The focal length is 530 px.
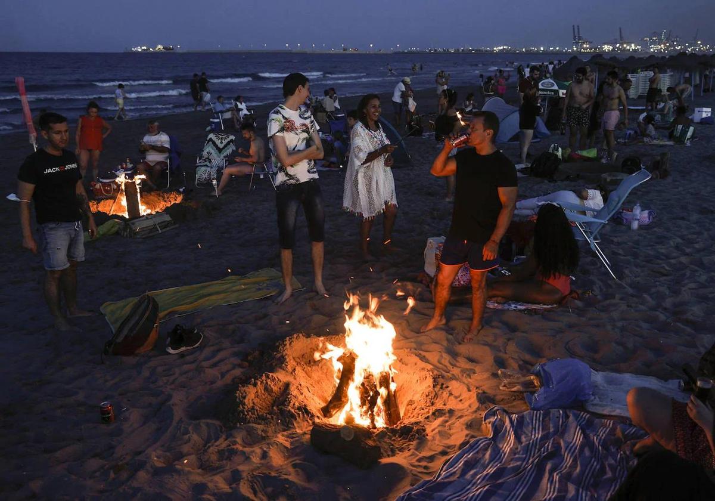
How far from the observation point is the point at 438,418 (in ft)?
12.3

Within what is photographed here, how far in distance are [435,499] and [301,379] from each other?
164 cm

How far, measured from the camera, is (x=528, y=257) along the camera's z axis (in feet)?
18.0

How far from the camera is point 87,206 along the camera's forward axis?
18.1 ft

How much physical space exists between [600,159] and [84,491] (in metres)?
11.4

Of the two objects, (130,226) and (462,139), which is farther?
(130,226)

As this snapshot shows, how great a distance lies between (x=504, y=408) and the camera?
3715mm

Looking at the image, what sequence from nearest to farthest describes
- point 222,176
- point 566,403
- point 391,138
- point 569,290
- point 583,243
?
point 566,403 < point 569,290 < point 583,243 < point 222,176 < point 391,138

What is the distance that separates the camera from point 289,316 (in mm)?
5285

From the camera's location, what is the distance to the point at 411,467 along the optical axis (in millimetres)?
3238

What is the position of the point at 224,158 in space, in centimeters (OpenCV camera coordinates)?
(-284, -197, 1131)

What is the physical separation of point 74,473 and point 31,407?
1.01 metres

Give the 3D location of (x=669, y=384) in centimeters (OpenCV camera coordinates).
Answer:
(226, 97, 382)

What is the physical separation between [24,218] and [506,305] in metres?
4.60

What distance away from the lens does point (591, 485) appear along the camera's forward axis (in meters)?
2.92

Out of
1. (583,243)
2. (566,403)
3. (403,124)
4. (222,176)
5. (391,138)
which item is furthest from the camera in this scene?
(403,124)

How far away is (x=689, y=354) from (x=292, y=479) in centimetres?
334

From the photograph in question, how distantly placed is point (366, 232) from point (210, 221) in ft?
11.3

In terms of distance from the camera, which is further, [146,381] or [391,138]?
[391,138]

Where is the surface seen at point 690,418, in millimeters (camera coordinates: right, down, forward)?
(1755, 888, 2785)

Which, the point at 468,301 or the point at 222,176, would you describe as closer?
the point at 468,301

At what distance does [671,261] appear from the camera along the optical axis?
248 inches

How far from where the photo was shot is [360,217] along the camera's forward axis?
21.8 feet
